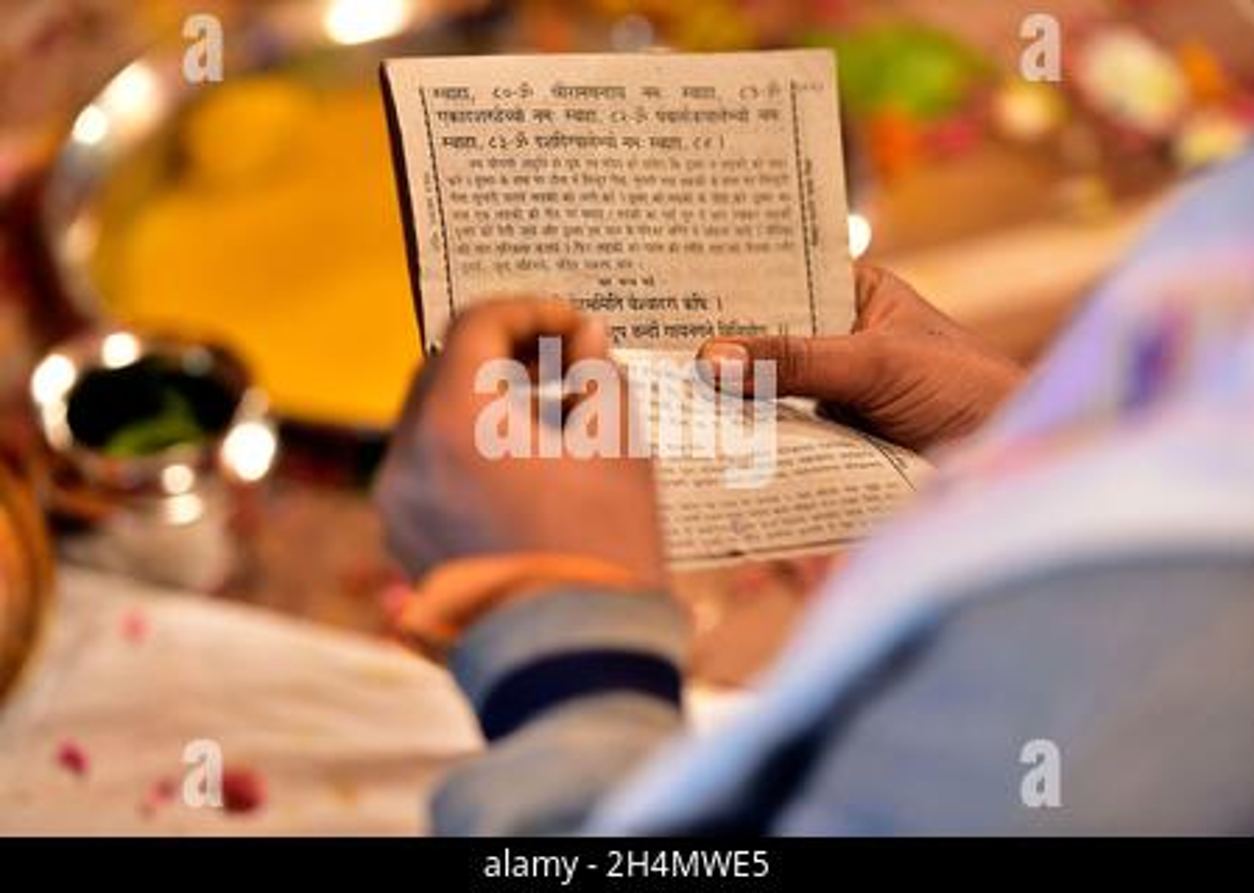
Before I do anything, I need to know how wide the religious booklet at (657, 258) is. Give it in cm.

13.3 centimetres or so.

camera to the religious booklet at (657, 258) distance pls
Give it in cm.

It's about 79.1 centimetres away.

